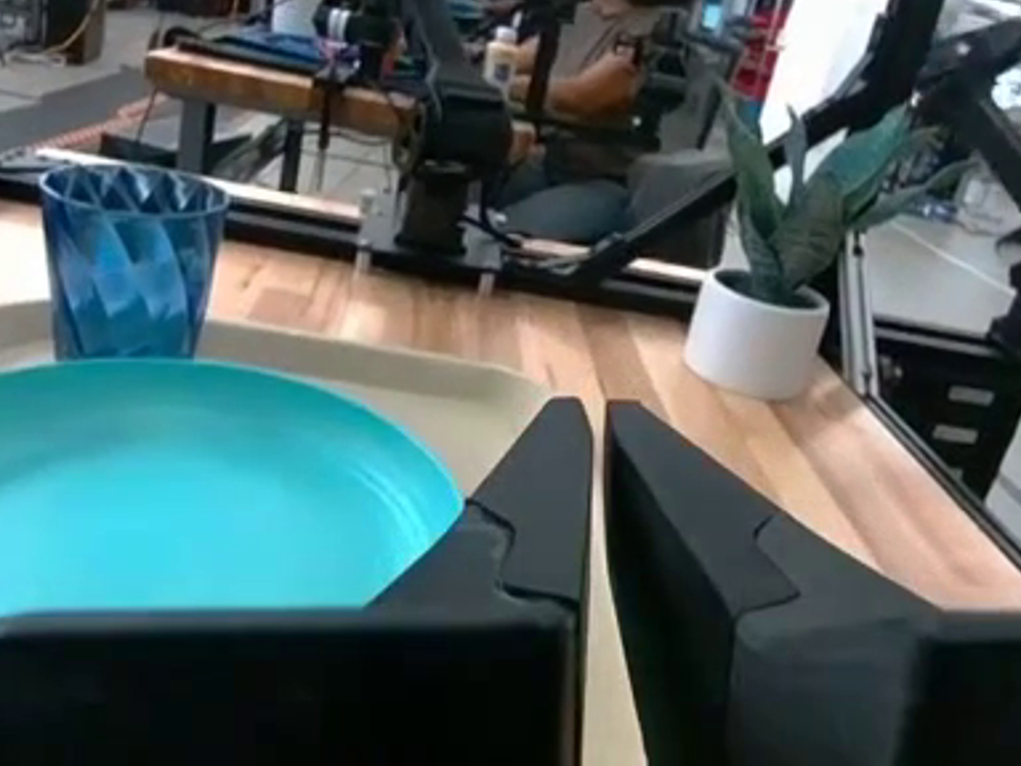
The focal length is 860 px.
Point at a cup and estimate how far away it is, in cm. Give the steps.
Location: (134, 219)
Edge pixels: (134, 166), (134, 355)
Span in pixels = 355 - 166 = 189 px
Real span ≈ 10.1 cm
Distance = focal length · real span / span in pixels = 860 · 10.1 / 189 = 46.0 cm
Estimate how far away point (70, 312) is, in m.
0.436
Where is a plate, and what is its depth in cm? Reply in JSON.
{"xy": [86, 485], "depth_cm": 37.7}
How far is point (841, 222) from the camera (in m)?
0.651
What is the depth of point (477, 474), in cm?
47.2
